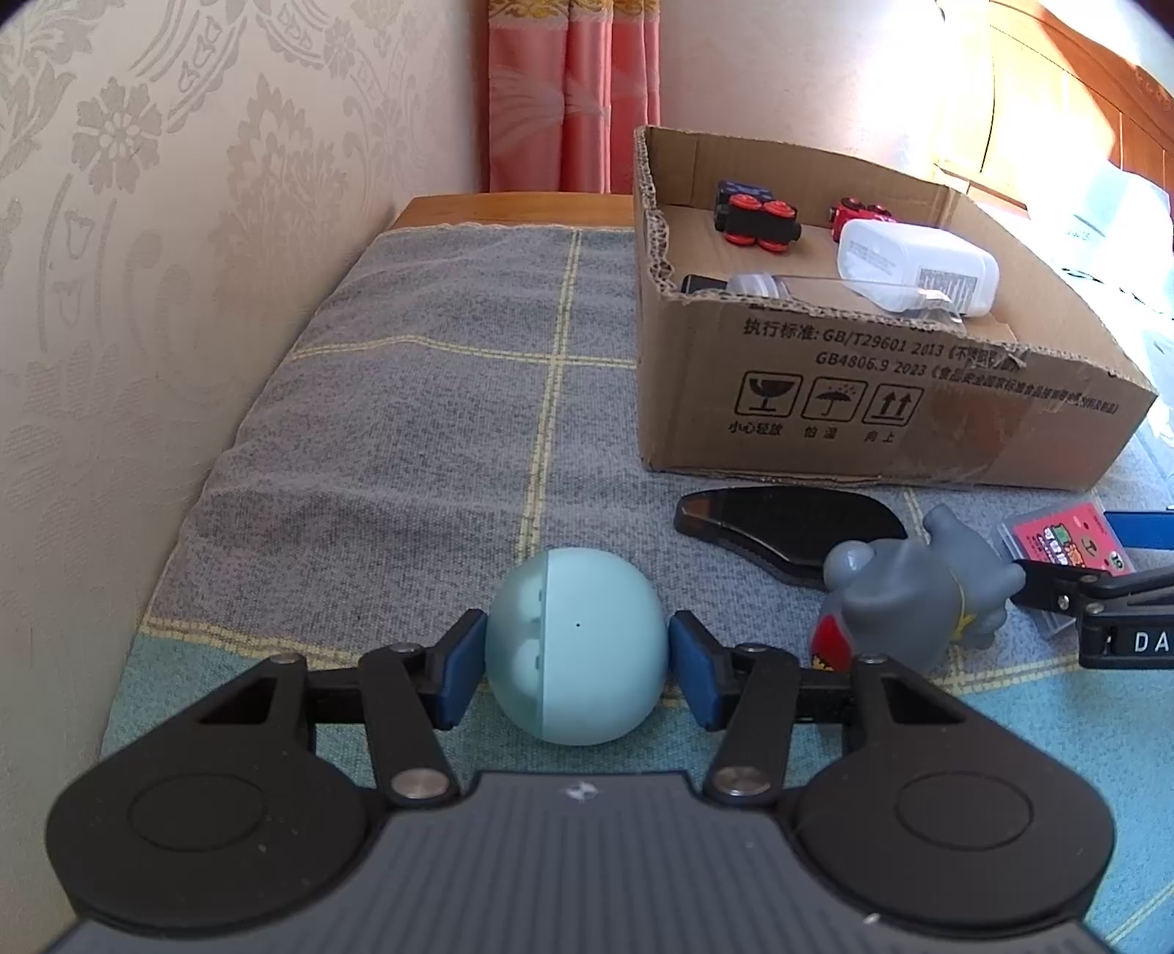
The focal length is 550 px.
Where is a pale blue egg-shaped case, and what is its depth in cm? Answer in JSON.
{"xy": [577, 646], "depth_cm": 12.6}
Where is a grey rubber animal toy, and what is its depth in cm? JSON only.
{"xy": [916, 595], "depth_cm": 11.7}
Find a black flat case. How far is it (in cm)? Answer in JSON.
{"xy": [789, 525], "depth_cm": 17.6}
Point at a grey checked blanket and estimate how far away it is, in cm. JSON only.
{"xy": [439, 410], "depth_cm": 21.8}
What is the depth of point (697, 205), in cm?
34.3
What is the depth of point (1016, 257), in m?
0.24
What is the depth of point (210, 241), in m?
0.18
